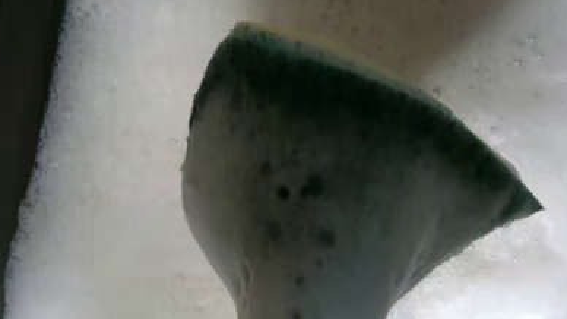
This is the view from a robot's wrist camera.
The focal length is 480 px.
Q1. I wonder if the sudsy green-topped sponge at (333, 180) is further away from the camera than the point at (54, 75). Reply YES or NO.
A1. NO

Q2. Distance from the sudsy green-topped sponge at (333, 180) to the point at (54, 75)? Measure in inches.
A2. 3 inches

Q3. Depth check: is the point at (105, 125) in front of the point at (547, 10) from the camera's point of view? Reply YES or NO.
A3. NO

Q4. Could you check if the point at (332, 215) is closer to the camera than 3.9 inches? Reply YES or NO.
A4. YES

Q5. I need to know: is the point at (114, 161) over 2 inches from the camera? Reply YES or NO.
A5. YES

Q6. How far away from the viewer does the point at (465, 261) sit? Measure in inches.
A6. 5 inches

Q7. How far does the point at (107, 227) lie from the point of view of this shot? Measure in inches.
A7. 5 inches

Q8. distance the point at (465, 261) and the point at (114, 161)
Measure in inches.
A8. 4 inches

